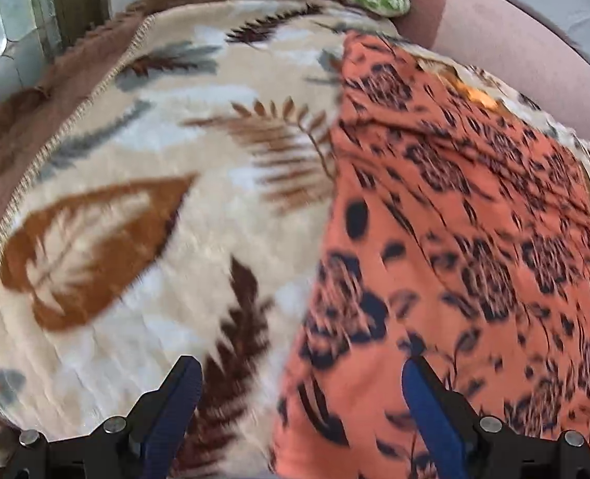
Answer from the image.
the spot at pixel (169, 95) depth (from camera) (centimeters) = 28.1
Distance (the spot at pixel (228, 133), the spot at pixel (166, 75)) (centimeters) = 13.8
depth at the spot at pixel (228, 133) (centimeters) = 25.7
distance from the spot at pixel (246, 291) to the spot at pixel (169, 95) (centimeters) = 22.4
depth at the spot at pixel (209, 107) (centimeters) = 27.5
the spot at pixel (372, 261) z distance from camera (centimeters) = 20.8
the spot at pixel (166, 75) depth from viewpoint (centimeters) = 30.3
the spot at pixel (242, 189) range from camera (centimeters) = 22.5
